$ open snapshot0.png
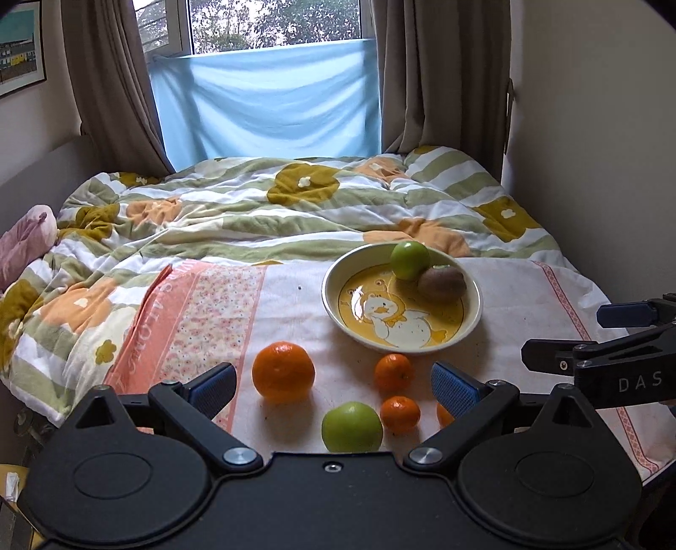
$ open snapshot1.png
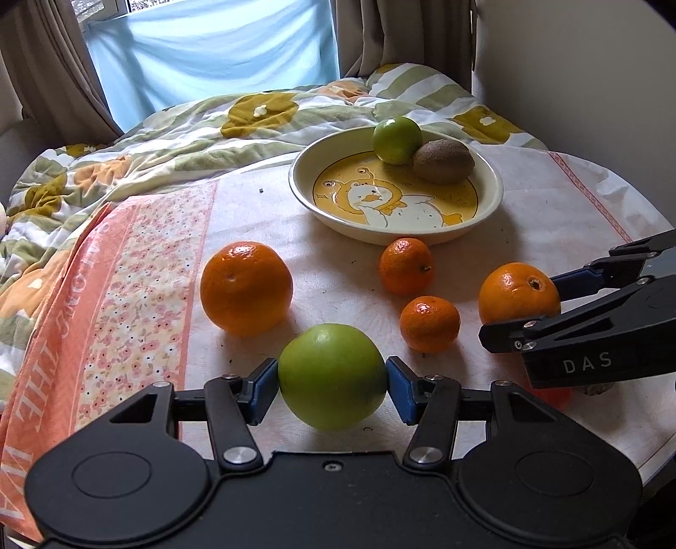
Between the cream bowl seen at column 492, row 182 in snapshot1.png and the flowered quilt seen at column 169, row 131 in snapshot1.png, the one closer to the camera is the cream bowl.
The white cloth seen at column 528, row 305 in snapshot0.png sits 39 cm from the camera.
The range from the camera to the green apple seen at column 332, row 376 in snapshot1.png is 12 cm.
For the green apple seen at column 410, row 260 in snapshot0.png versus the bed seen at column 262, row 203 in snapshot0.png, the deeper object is the bed.
